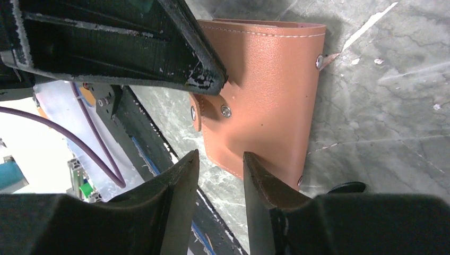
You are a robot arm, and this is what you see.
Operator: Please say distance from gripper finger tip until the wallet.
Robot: My estimate: 0.036 m.
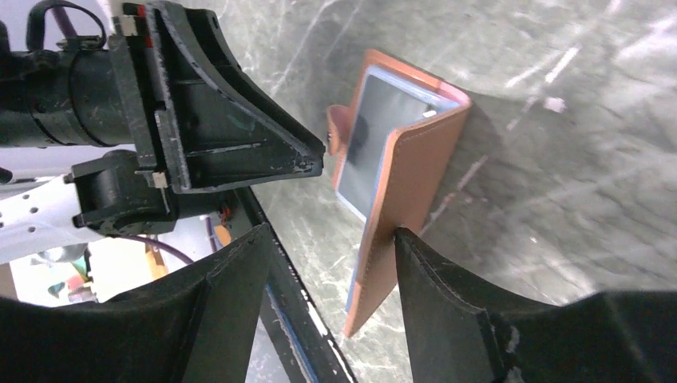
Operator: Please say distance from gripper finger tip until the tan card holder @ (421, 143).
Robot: My estimate: 0.053 m.
